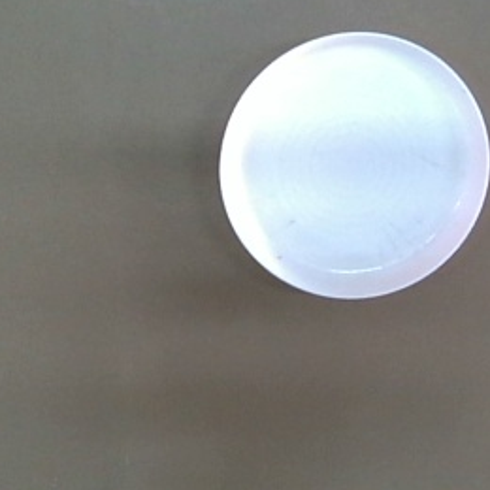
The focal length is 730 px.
Before the grasp: does the small white plate at 357,138 fit within a 99 millimeters grip aperture? no
distance from camera to the small white plate at 357,138? Use mm. 510 millimeters
